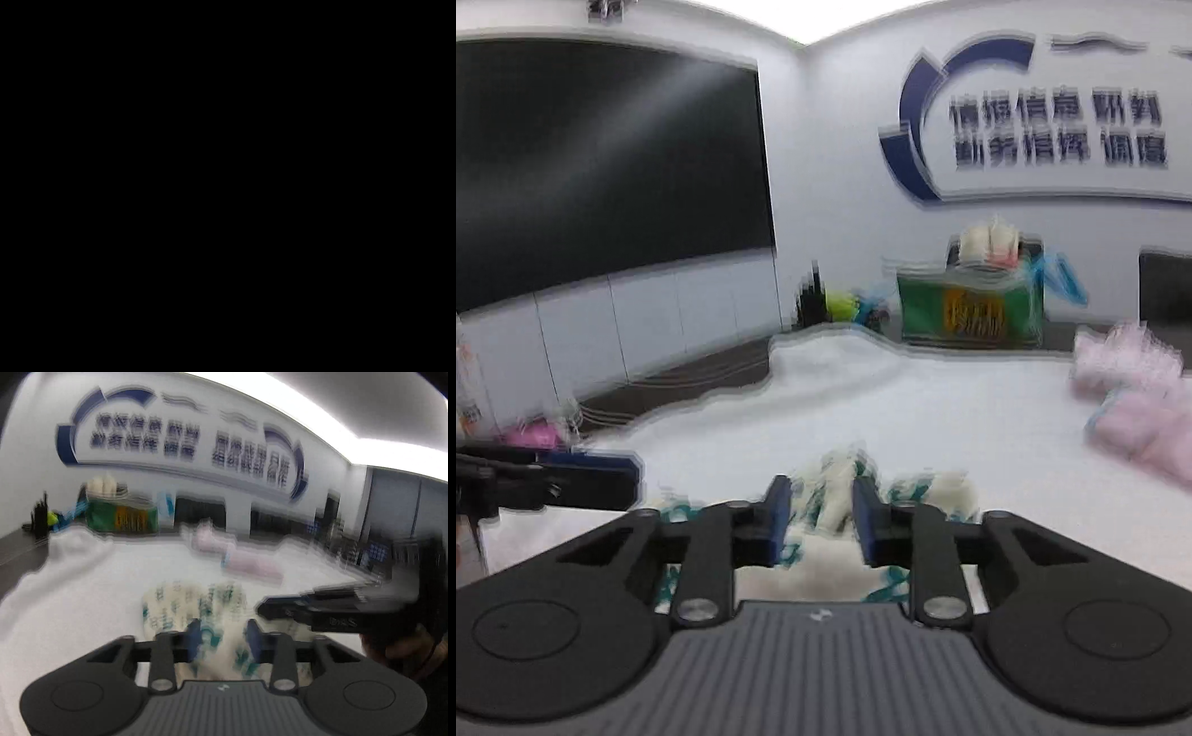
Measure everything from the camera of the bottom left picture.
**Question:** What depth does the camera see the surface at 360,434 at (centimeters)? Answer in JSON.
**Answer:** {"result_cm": 260.6}

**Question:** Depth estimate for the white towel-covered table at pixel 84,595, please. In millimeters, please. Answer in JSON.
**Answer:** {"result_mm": 281}

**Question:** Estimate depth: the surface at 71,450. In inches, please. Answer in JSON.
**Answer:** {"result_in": 66.4}

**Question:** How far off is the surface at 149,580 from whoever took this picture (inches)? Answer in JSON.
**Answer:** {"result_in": 15.2}

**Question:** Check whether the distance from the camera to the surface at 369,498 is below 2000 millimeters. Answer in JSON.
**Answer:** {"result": false}

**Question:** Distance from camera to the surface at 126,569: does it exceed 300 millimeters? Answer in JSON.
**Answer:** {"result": true}

